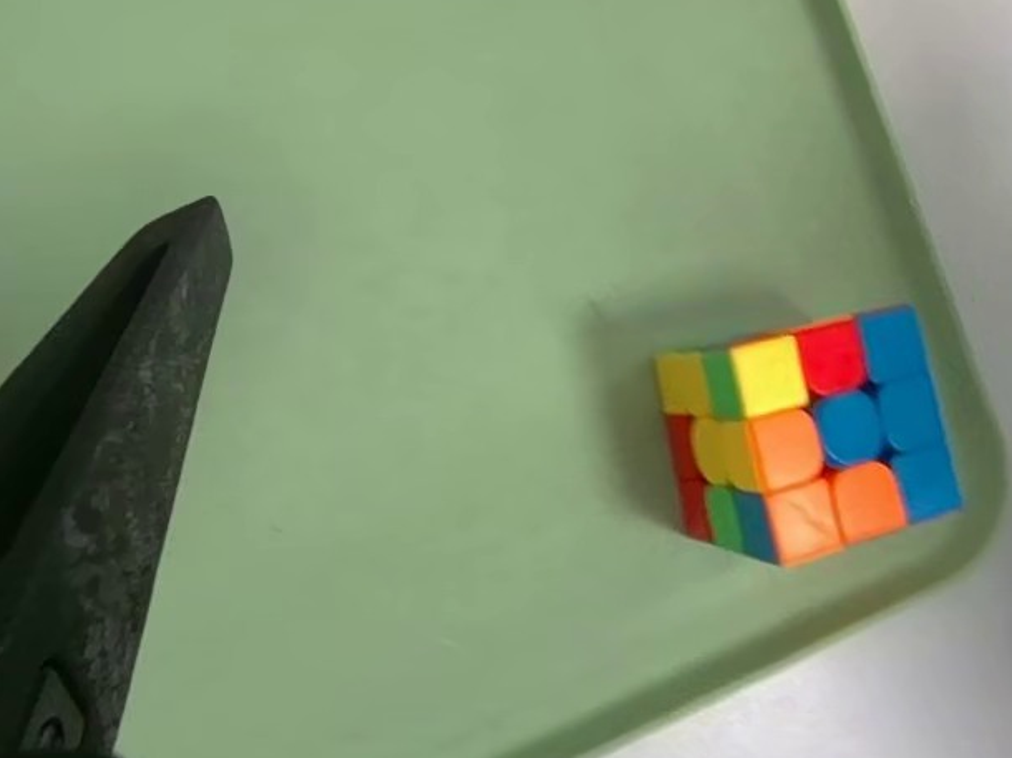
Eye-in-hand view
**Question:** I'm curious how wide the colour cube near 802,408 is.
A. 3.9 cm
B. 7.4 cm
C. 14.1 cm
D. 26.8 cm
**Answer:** B

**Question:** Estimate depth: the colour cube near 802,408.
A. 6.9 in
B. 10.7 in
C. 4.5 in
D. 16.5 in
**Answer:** B

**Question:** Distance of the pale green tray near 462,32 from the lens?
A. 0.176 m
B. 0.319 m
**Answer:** B

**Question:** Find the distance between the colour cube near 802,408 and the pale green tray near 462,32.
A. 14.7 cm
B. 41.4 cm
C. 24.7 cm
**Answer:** A

